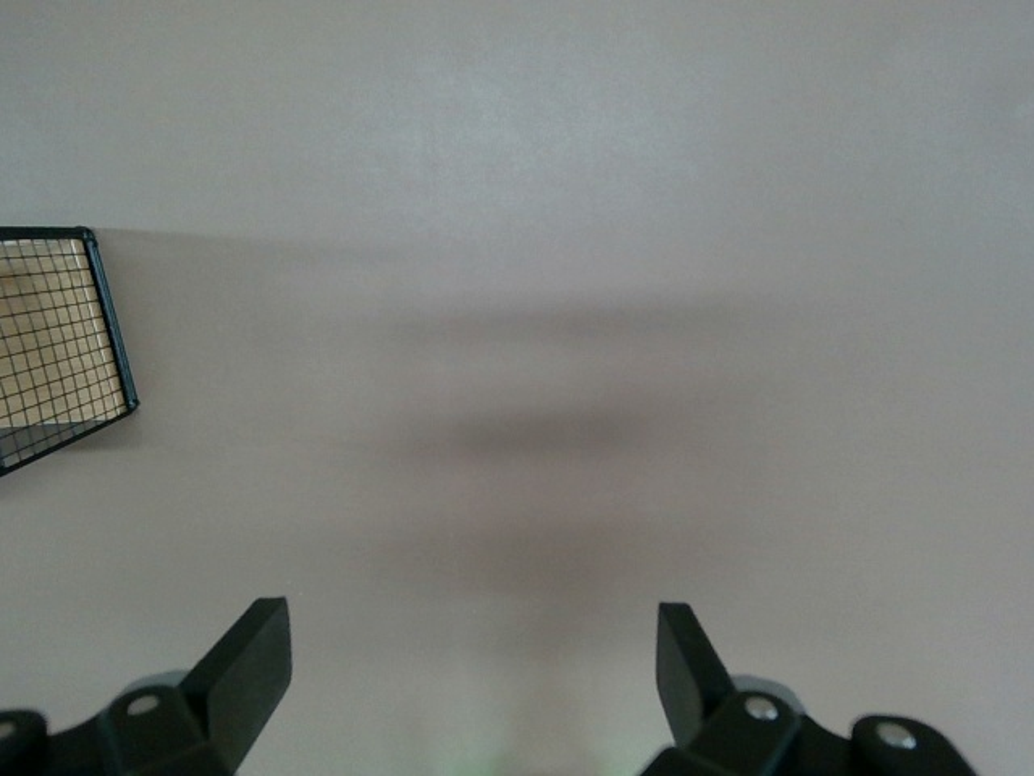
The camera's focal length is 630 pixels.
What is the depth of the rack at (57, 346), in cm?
49.2
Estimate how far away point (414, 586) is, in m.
0.594
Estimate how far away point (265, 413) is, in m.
0.549
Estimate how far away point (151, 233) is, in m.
0.508
